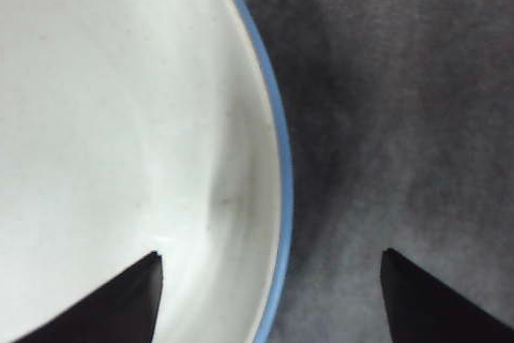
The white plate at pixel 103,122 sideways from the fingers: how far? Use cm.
5.4 to the left
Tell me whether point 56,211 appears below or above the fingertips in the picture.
above
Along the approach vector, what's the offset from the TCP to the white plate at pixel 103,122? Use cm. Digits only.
4.2
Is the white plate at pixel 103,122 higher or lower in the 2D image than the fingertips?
higher
